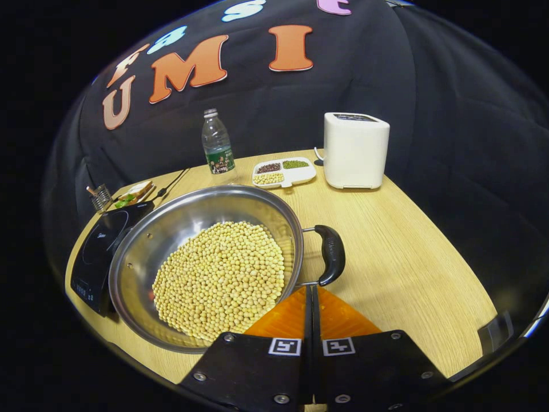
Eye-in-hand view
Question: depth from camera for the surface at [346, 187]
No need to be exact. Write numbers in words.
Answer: fifteen inches

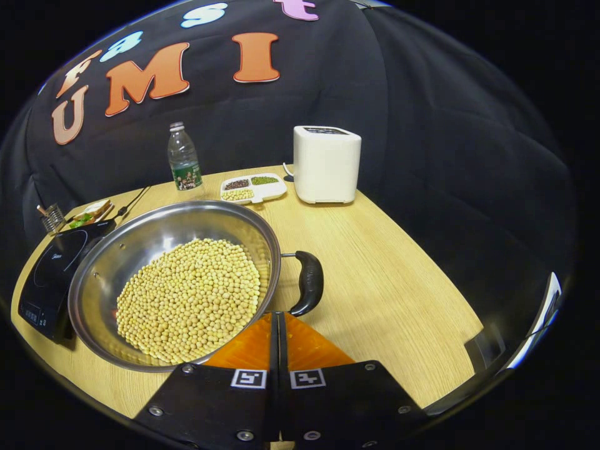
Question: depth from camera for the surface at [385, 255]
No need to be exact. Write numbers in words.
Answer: eleven inches

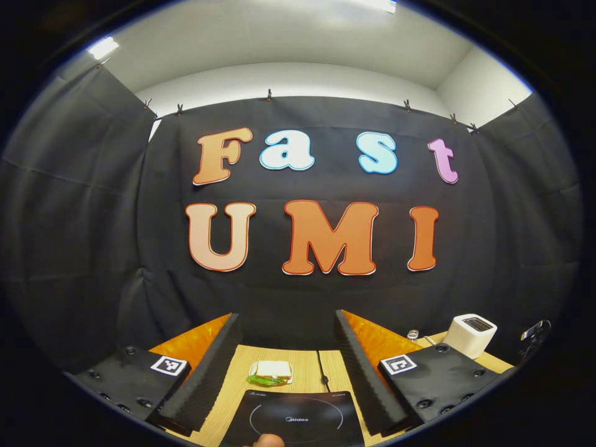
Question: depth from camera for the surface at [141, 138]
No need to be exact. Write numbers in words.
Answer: thirty-one inches

